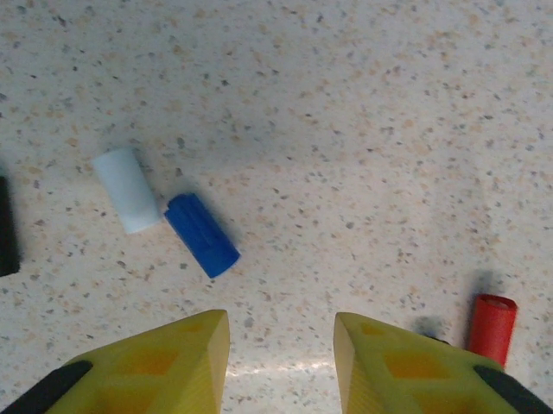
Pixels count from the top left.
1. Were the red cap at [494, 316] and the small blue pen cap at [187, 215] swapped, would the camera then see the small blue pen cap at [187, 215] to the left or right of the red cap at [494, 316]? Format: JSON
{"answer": "right"}
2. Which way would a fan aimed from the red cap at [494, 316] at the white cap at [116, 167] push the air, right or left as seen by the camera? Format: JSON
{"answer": "left"}
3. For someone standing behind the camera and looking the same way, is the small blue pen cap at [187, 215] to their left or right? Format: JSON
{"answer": "left"}
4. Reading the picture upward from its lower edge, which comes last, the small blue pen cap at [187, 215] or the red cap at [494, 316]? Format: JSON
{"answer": "the small blue pen cap"}
